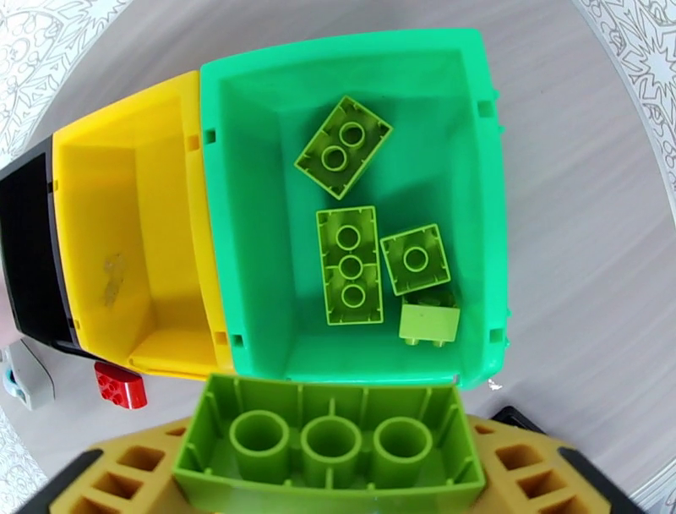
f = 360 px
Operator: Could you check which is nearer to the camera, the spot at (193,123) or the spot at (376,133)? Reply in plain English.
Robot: I'd say the spot at (193,123).
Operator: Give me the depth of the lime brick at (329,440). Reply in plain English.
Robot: Estimated at 0.069 m.
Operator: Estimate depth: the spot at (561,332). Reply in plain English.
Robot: It's 0.198 m away.
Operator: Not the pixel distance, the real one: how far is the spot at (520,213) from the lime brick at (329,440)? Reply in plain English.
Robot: Looks like 0.179 m.
